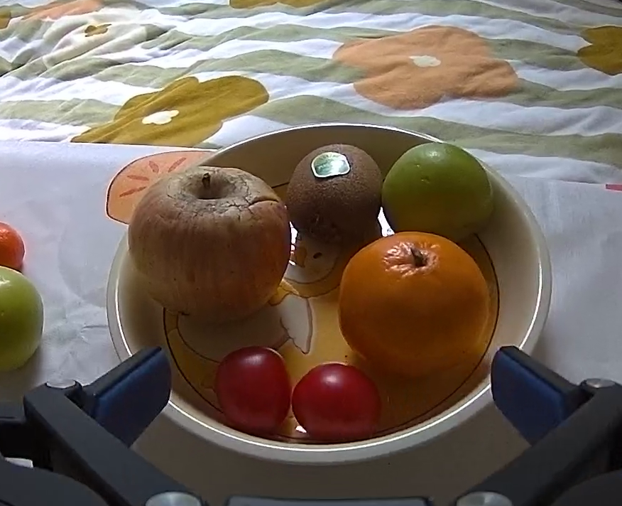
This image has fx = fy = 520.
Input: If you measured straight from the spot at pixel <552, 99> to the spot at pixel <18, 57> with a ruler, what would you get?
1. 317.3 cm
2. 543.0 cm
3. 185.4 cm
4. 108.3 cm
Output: 4
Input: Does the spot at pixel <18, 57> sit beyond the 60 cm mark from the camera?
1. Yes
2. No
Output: 1
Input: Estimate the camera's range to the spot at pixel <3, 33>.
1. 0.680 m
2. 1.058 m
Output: 2
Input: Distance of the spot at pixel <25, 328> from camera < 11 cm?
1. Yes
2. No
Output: 2
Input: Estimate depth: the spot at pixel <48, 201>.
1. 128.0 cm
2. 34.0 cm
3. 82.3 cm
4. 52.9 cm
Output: 2
